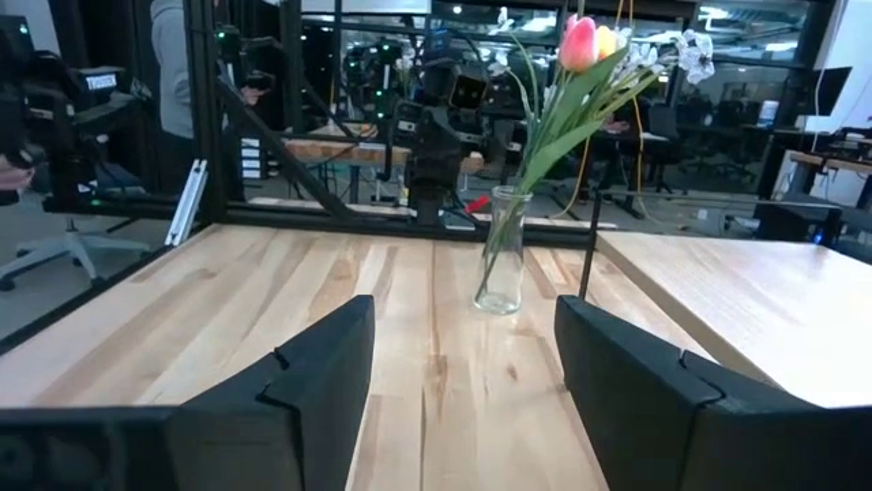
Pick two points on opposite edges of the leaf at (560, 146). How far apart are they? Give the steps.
Real span ≈ 9.3 cm
Edge pixels: (520, 183), (588, 121)
Apparent span = √((588 - 520)² + (183 - 121)²) = 92 px
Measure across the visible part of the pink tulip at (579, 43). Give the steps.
Real span ≈ 2.8 cm
Edge pixels: (562, 43), (596, 43)
Apparent span = 596 - 562 = 34 px
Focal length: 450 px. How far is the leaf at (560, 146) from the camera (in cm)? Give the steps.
Distance from the camera = focal length · real span / apparent span = 450 · 9.3 / 92 = 45.5 cm
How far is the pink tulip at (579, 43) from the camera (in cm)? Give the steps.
Distance from the camera = focal length · real span / apparent span = 450 · 2.8 / 34 = 37.1 cm
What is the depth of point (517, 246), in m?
0.52
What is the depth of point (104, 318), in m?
0.44
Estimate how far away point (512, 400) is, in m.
0.38
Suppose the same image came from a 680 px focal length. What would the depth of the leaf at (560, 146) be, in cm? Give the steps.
Distance from the camera = focal length · real span / apparent span = 680 · 9.3 / 92 = 68.7 cm
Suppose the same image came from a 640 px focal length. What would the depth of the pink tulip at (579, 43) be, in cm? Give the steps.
Distance from the camera = focal length · real span / apparent span = 640 · 2.8 / 34 = 52.7 cm
